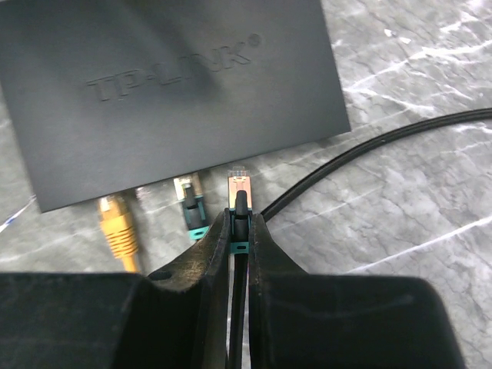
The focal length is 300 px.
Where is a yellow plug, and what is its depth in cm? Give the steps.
Location: (117, 226)
Edge pixels: (106, 237), (133, 231)
Size in pixels = sqrt((133 - 106)**2 + (237 - 231)**2) = 28 px
Real size ~ 1.4 cm
Distance from the camera = focal length * real size / size in pixels = 300 * 1.4 / 28 = 15.0 cm
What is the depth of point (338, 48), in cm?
17.1
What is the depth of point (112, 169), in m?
0.146
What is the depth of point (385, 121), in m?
0.175
